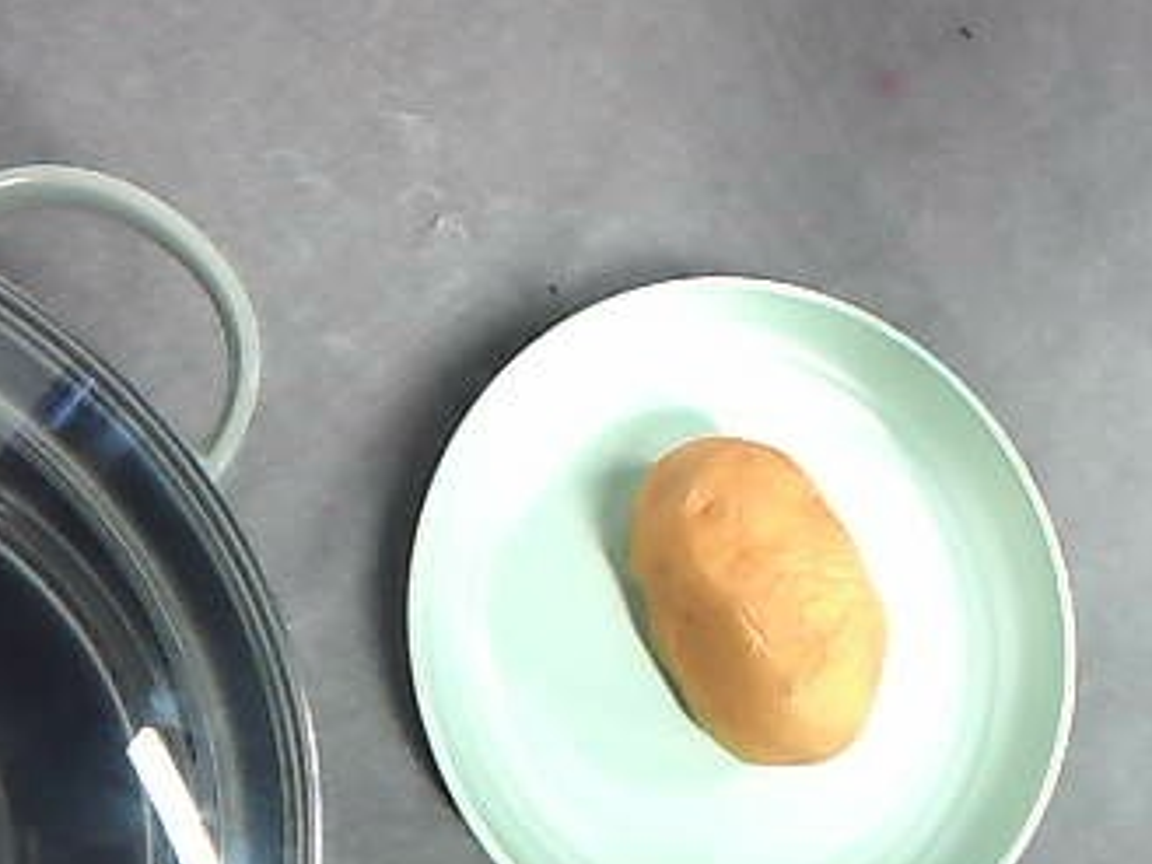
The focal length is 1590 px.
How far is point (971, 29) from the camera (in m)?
0.54
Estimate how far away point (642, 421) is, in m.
0.47
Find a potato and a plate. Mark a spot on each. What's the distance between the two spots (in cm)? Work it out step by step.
Potato: at (761, 599), depth: about 41.5 cm
Plate: at (537, 750), depth: about 44.1 cm
Offset across the image: about 7.4 cm
Depth offset = 44.1 - 41.5 = 2.6 cm
Straight-line distance = sqrt(offset across the image^2 + depth offset^2) = sqrt(7.4^2 + 2.6^2) = 7.8 cm
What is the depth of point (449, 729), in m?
0.42
